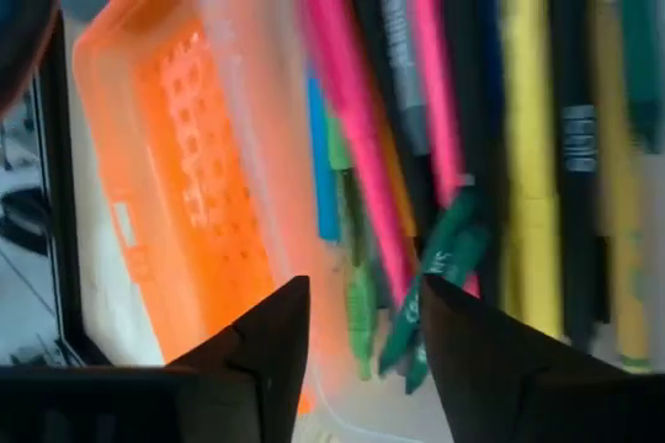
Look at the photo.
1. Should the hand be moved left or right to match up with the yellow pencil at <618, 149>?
Right
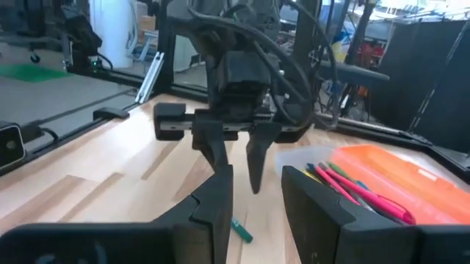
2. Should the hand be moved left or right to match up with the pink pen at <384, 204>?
Right
